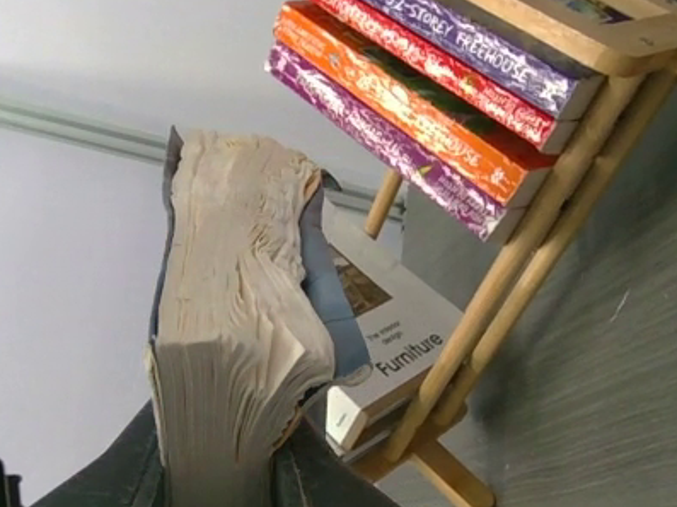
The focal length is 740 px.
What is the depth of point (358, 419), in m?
0.509
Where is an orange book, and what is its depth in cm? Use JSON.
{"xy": [474, 145], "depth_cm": 40.5}
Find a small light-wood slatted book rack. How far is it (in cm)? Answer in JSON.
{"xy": [652, 50], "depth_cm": 35.2}
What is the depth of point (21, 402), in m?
0.876
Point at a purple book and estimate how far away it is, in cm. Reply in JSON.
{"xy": [355, 118], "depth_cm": 46.0}
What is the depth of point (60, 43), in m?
0.864
